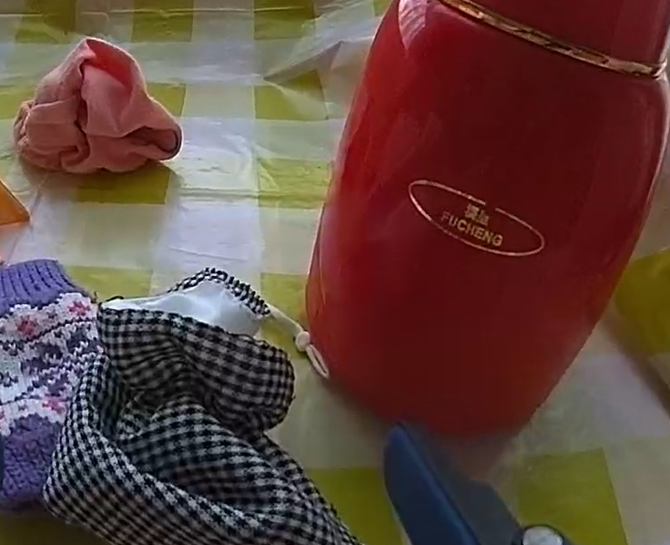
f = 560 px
Find the table. Give the pixel, then the depth in millimeters.
<532, 504>, 223 millimeters
Given the surface at <382, 220> and the black-and-white checked pouch near <187, 431>, return the one farther from the camera.
The surface at <382, 220>.
I need to know if the pink cloth is closer than 200 millimeters to the camera.
No.
Locate the red flask and estimate the distance from the camera (millimeters).
<506, 140>, 158 millimeters
depth of the surface at <137, 56>
444 millimeters.
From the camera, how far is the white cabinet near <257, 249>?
Not visible.
